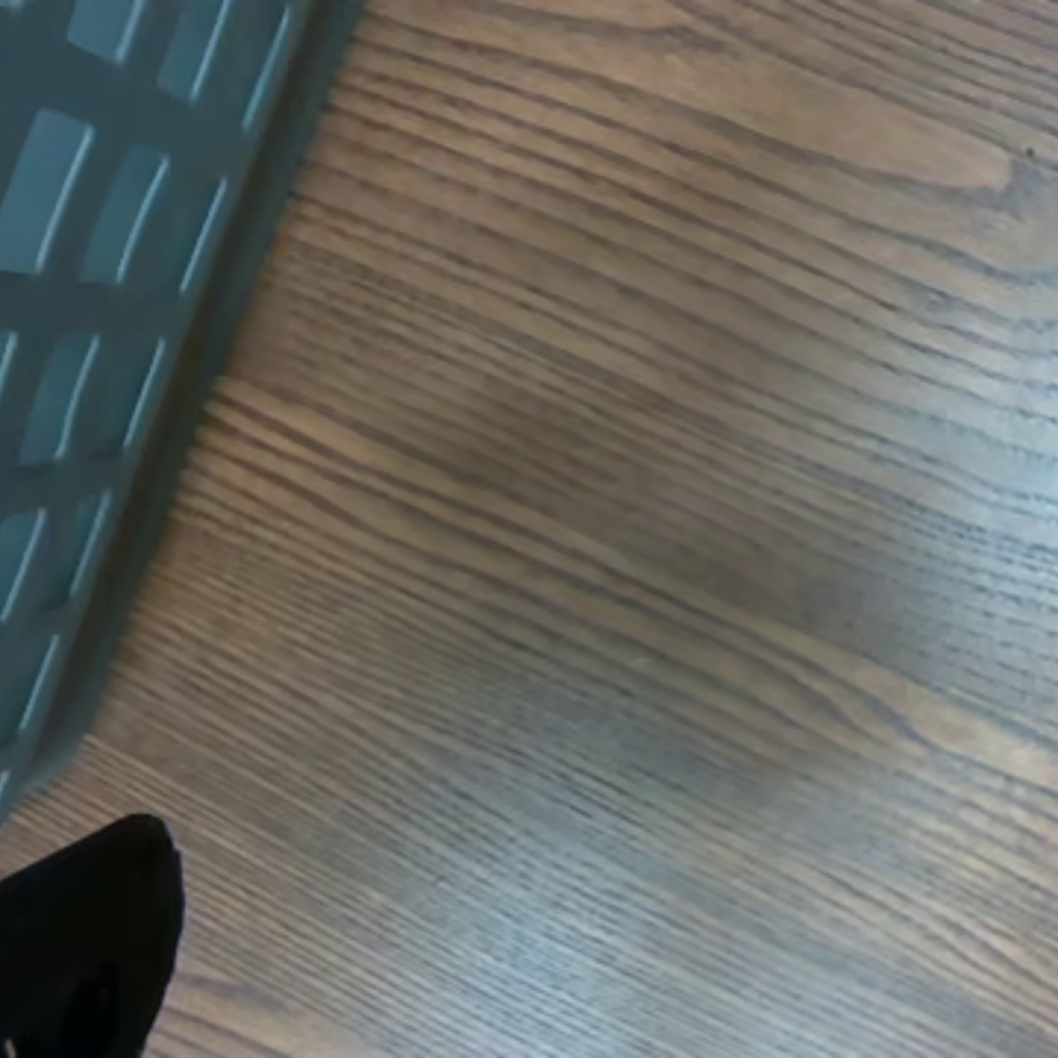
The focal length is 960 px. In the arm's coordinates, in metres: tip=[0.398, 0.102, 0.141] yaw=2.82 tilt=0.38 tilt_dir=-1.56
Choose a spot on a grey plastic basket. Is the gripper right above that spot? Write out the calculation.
Grey plastic basket: at (13, 163)
Going straight down, the gripper lands at: (741, 609)
Gap right in the image ≈ -0.106 m
Gap up in the image ≈ 0.084 m
Image right, in the arm's axes = (cos(yaw), sin(yaw)) = (cos(2.82), sin(2.82)) = (-0.949, 0.316)
Image up, in the arm's axes = (-sin(yaw), cos(yaw)) = (-0.316, -0.949)
Move = gap right · image right + gap up · image up = -0.106 · (-0.949, 0.316) + 0.084 · (-0.316, -0.949) = (0.074, -0.113) m
Goal = tip + move = (0.398, 0.102) + (0.074, -0.113) = (0.472, -0.011) m
Distance to move = √(0.074² + (-0.113)²) = 0.135 m
Lined up (within 0.02 m)? 0.135 ≥ 0.02, so no
